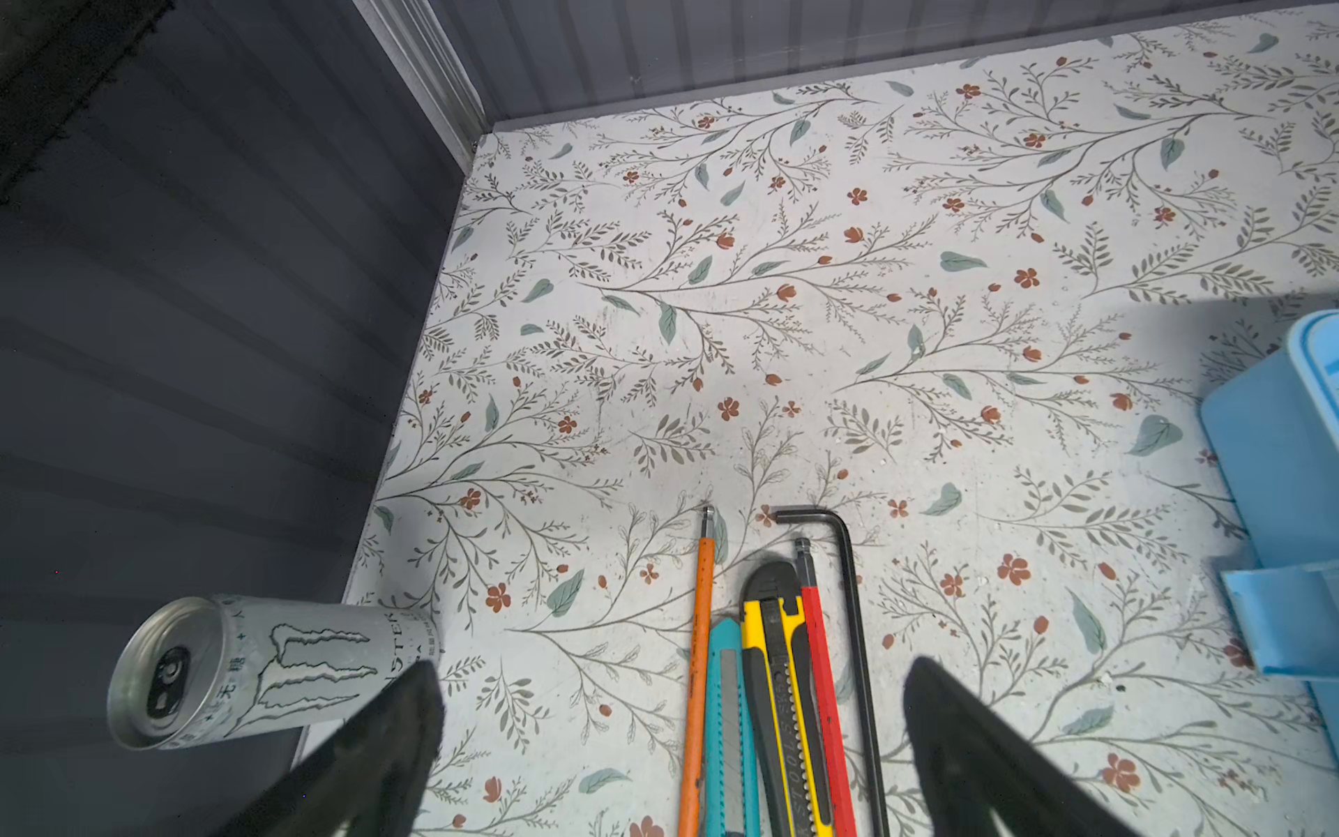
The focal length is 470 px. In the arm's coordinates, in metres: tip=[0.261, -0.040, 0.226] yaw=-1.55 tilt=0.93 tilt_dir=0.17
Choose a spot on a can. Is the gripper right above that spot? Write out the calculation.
Can: at (230, 667)
Where the gripper would land: (736, 672)
Offset right in the picture ≈ -0.201 m
Offset up in the picture ≈ 0.005 m
Picture right, in the arm's axes = (cos(yaw), sin(yaw)) = (cos(-1.55), sin(-1.55)) = (0.021, -1.000)
Picture up, in the arm's axes = (-sin(yaw), cos(yaw)) = (1.000, 0.021)
Move = offset right × picture right + offset up × picture up = -0.201 × (0.021, -1.000) + 0.005 × (1.000, 0.021) = (0.001, 0.201) m
Target = tip + move = (0.261, -0.040) + (0.001, 0.201) = (0.262, 0.161) m
Distance to move = √(0.001² + 0.201²) = 0.201 m
Lined up (within 0.02 m)? 0.201 ≥ 0.02, so no
